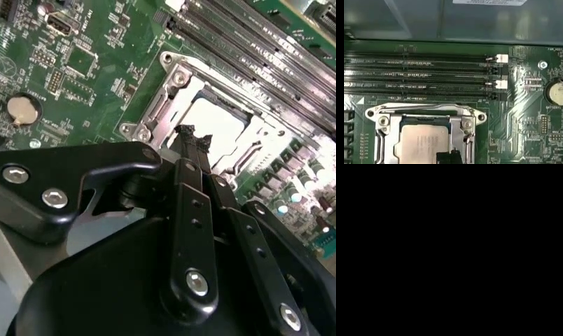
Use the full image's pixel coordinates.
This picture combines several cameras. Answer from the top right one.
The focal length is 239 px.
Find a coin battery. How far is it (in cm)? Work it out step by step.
Pixel: (560, 93)
Edge pixels: (559, 81), (559, 105)
Size in pixels = 105 - 81 = 24 px
Real size ≈ 2.1 cm
Distance from the camera = focal length * real size / size in pixels = 239 * 2.1 / 24 = 20.9 cm
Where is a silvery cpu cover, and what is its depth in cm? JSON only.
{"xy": [384, 147], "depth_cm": 19.7}
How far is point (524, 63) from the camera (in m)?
0.205
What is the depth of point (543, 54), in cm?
20.5
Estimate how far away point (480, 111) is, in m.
0.201
